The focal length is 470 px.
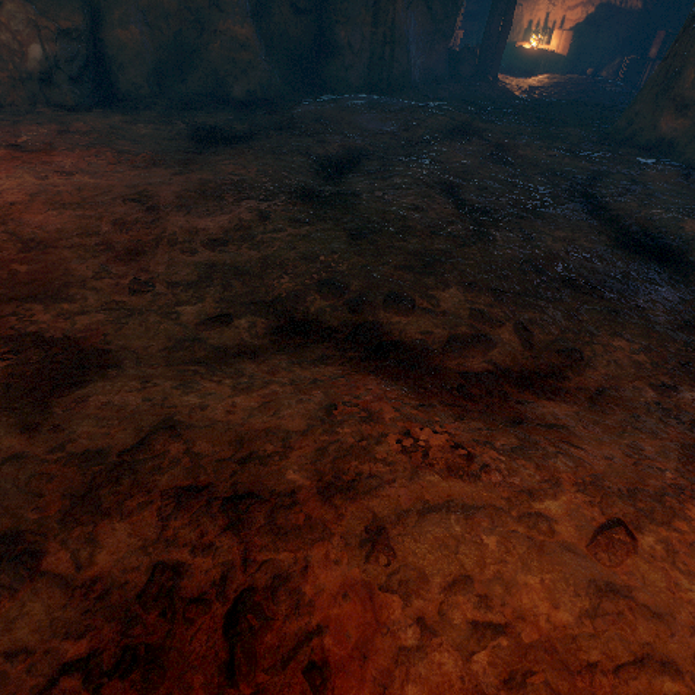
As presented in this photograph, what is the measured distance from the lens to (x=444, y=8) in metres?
10.8

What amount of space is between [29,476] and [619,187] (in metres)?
6.24

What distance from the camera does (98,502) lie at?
4.98 feet

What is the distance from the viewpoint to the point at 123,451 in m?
1.71

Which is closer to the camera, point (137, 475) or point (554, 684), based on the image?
point (554, 684)

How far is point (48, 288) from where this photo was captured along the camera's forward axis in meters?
2.77

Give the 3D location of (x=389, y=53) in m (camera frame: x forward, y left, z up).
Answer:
(9.36, -0.77, 5.63)

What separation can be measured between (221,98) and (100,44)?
1831 millimetres

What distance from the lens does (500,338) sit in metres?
2.74

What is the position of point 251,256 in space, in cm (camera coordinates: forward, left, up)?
(327, 68, 63)

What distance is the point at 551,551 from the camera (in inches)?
62.4

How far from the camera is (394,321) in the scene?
2.70 metres

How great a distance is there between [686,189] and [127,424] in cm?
651

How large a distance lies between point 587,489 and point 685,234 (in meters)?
3.61

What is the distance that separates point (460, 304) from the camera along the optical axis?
2.89 meters

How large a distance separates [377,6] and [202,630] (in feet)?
34.2

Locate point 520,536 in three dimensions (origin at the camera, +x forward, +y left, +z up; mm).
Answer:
(1600, -591, -655)

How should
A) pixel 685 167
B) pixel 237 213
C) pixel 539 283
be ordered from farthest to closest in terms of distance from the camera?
pixel 685 167
pixel 237 213
pixel 539 283

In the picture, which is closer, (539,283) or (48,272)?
(48,272)

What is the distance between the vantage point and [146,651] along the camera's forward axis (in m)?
1.23

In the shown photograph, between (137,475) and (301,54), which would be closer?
(137,475)

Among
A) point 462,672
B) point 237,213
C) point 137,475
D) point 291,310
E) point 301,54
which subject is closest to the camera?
point 462,672

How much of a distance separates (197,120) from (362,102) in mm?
2753
